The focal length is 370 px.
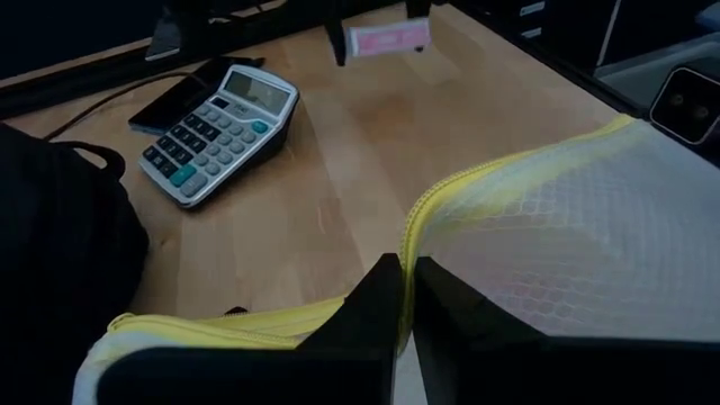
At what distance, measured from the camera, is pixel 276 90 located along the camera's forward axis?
342mm

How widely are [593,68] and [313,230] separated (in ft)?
6.618

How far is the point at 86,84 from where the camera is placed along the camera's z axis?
1.682 ft

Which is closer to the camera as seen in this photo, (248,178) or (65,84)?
(248,178)

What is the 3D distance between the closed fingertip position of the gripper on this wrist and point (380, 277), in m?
0.025

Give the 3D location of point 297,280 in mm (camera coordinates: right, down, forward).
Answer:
(-44, 50, 245)

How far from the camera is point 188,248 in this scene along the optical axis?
0.282m

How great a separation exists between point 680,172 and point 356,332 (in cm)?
27.5

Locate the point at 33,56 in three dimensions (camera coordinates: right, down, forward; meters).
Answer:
(-0.575, -0.260, 0.630)

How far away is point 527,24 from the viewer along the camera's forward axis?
630 mm

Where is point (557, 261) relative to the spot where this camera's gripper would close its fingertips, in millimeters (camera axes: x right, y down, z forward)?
(97, 12, 91)

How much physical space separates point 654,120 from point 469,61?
19.3cm

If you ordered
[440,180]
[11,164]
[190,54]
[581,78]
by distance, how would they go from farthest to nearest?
[190,54]
[581,78]
[440,180]
[11,164]

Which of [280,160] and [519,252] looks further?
[280,160]

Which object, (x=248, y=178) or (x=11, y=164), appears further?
(x=248, y=178)

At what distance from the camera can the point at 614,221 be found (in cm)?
21.5

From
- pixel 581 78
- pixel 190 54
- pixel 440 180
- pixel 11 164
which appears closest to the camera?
pixel 11 164

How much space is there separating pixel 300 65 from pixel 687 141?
39.8 cm

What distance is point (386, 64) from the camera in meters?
0.431

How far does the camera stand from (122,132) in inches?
16.76

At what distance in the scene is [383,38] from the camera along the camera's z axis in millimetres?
301

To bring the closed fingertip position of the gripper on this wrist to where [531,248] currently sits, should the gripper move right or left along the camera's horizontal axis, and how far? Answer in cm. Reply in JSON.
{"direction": "right", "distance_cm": 8.3}

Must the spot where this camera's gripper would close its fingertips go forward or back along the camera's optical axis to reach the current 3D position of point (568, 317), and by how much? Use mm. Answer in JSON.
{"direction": "forward", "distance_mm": 81}

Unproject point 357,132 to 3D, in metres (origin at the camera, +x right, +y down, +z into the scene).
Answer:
(-0.005, -0.071, 0.349)

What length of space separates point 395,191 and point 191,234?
0.548 feet

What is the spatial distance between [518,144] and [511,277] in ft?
0.474

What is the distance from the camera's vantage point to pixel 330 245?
26.1 centimetres
